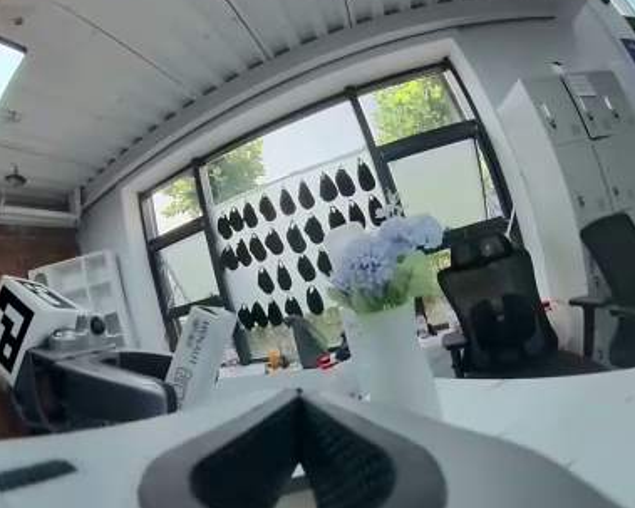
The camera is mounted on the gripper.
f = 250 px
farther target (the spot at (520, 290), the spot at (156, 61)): the spot at (156, 61)
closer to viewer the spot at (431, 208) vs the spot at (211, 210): the spot at (431, 208)
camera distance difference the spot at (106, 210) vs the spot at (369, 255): 2.23 m
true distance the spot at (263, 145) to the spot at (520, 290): 2.35 m
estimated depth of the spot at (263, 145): 2.35 m
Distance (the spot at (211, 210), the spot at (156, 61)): 1.43 m
